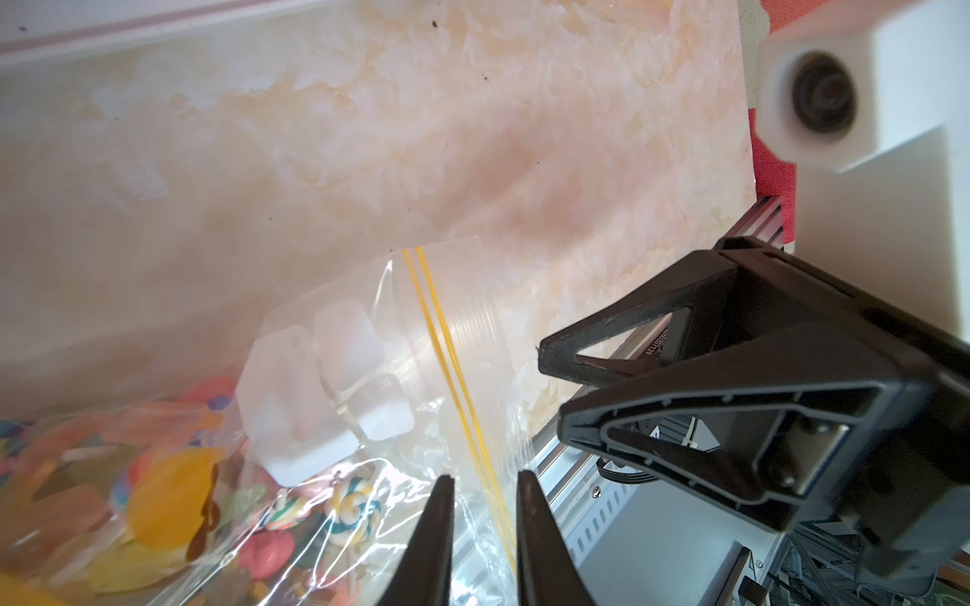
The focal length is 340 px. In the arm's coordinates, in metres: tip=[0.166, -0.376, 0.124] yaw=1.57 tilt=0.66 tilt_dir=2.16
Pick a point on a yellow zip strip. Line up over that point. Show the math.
Yellow zip strip: at (490, 497)
Spot straight below the gripper: (370, 375)
Error right in the image ≈ 0.012 m
Error up in the image ≈ -0.015 m
Image right, in the arm's axes = (cos(yaw), sin(yaw)) = (cos(1.57), sin(1.57)) = (0.001, 1.000)
Image up, in the arm's axes = (-sin(yaw), cos(yaw)) = (-1.000, 0.001)
Move = error right · image right + error up · image up = 0.012 · (0.001, 1.000) + (-0.015) · (-1.000, 0.001) = (0.015, 0.012) m
Target = tip + move = (0.166, -0.376) + (0.015, 0.012) = (0.181, -0.364) m
Length of the move = √(0.015² + 0.012²) = 0.019 m
Lined up before moving (within 0.02 m)? 0.019 < 0.02, so yes
